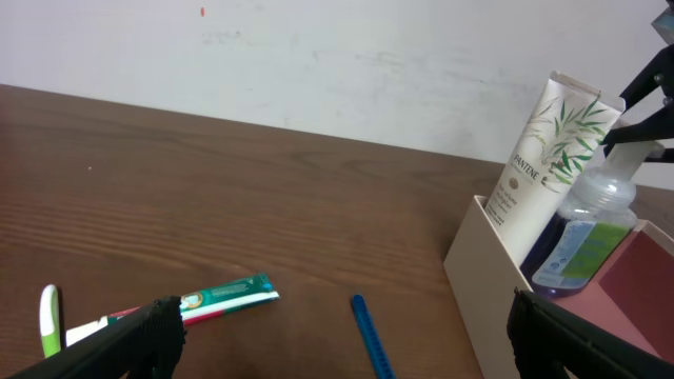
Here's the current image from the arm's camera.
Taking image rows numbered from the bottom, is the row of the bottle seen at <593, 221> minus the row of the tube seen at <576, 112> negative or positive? negative
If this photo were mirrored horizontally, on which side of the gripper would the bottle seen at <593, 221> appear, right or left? left
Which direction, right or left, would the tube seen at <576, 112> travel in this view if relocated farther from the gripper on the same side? right
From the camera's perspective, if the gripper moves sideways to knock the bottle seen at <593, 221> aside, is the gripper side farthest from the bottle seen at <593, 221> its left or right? left
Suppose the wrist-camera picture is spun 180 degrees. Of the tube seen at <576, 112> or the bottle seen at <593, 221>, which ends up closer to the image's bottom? the tube
